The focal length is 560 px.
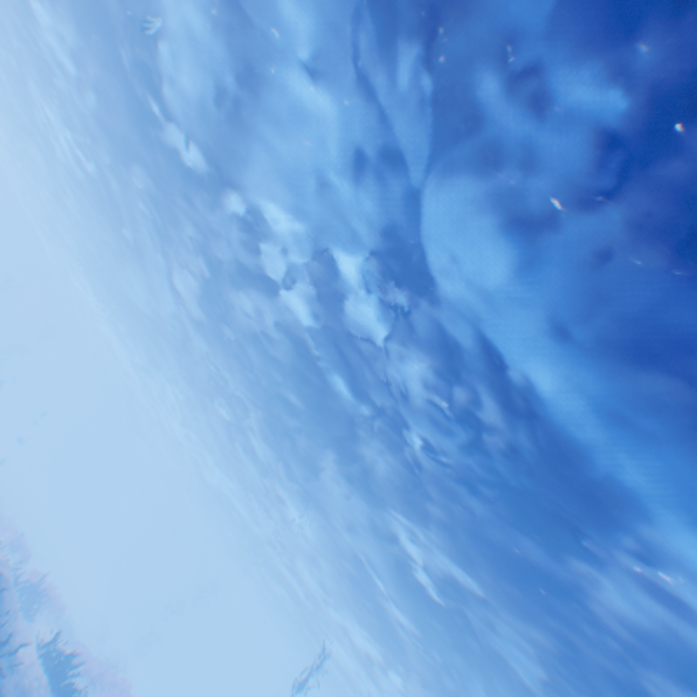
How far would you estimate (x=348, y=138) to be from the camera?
10779mm

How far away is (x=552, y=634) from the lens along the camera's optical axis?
14698 mm

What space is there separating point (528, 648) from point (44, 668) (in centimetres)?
1342

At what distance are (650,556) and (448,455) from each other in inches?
198

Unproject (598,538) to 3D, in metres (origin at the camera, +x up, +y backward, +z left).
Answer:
(-3.59, -11.18, -4.84)

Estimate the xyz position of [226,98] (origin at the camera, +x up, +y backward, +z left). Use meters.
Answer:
(6.51, -13.88, 3.16)

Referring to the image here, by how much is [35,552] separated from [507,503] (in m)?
40.9

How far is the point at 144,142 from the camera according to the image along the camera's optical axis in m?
20.6

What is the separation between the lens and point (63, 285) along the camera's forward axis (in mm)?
71651

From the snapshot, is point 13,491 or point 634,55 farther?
point 13,491

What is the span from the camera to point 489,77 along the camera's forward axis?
7515mm

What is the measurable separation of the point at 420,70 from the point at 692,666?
11.8m

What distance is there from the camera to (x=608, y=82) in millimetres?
6290

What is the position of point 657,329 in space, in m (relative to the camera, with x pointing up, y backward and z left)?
(0.30, -7.62, -4.28)

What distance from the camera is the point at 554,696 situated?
16455mm

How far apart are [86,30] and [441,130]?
1747 cm

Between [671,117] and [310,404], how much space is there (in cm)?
1595

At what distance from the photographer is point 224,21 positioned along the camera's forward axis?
477 inches

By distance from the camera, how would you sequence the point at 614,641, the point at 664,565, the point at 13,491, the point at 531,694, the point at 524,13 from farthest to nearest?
the point at 13,491 → the point at 531,694 → the point at 614,641 → the point at 664,565 → the point at 524,13

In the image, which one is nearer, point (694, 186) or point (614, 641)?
point (694, 186)

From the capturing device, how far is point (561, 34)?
6396mm

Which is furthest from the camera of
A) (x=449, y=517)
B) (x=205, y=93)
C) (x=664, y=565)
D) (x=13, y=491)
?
(x=13, y=491)
